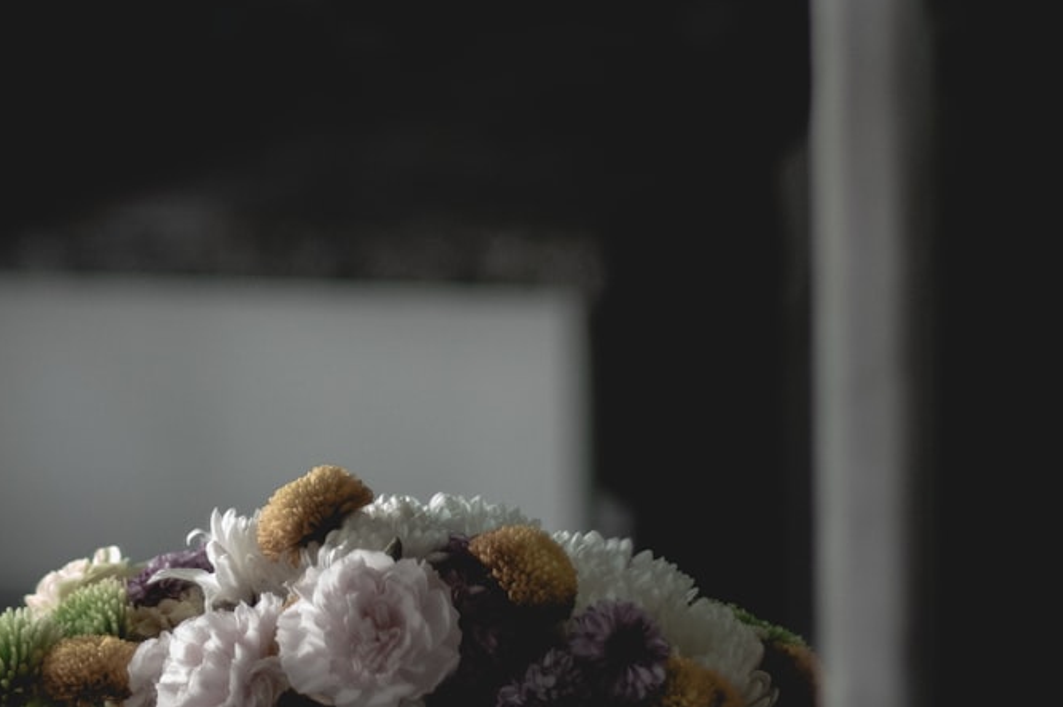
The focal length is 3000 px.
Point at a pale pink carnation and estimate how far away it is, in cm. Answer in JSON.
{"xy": [370, 634], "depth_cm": 105.5}
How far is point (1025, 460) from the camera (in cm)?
76.5
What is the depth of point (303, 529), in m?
1.14
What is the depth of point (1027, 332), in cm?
77.4
